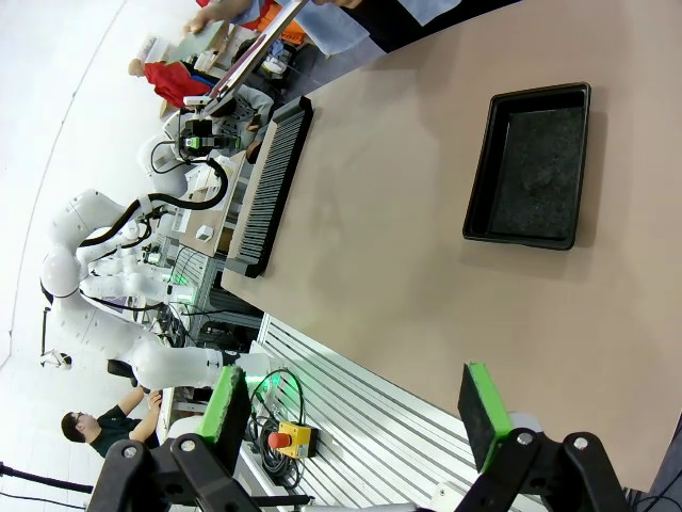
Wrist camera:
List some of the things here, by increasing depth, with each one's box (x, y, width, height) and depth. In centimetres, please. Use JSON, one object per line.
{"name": "black baking tray", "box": [462, 82, 128, 168], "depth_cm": 38.4}
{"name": "red cloth", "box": [144, 62, 67, 46], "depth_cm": 301.4}

